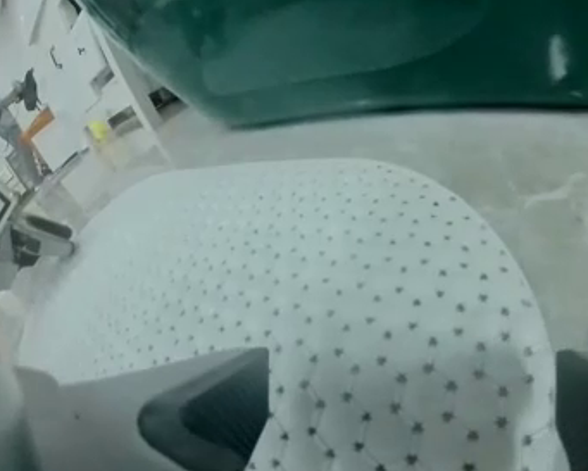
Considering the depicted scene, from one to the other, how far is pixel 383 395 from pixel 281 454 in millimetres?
57

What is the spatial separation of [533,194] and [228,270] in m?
0.242

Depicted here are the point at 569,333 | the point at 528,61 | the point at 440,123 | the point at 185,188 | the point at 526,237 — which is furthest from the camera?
the point at 185,188

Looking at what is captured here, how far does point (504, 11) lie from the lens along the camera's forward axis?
132 mm

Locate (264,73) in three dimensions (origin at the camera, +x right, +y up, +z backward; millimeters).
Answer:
(-51, 207, -324)

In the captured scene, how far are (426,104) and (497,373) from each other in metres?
0.289

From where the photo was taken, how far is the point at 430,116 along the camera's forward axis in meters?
0.260

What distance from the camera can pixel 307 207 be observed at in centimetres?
22.5

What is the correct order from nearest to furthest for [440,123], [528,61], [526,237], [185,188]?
1. [526,237]
2. [528,61]
3. [440,123]
4. [185,188]

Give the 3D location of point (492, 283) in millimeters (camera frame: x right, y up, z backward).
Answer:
(104, -28, -112)

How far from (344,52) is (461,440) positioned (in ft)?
1.109

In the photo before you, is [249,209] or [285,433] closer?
[285,433]

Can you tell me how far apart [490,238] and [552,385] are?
0.307 feet

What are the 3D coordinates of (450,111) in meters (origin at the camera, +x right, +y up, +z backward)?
(0.176, 0.153, -0.252)

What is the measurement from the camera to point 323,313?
0.494 feet

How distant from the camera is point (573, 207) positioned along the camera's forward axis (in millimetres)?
108

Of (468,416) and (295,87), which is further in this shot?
(295,87)

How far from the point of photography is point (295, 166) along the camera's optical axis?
285mm

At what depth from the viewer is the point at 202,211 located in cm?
30.1

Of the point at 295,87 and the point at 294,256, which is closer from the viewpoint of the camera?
the point at 294,256

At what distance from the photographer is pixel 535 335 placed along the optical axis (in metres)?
0.083

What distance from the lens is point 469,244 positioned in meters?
0.134

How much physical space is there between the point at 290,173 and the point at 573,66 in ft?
1.052
